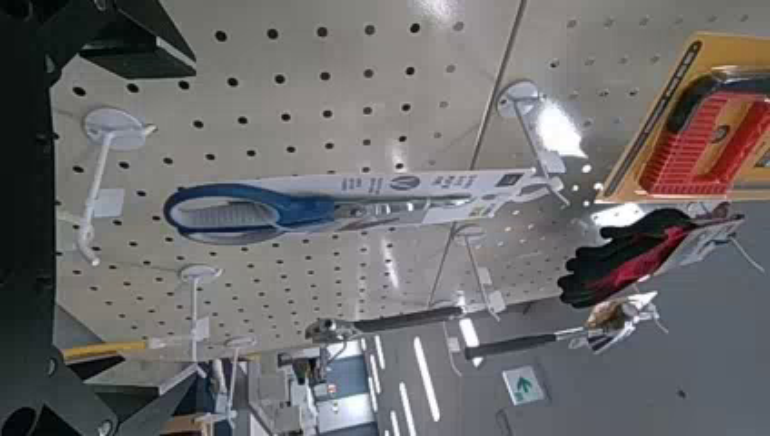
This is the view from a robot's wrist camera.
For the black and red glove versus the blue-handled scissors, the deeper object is the black and red glove.
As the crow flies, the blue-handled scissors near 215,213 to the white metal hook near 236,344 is 366 millimeters.
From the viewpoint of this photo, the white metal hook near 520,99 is 303 millimeters away.
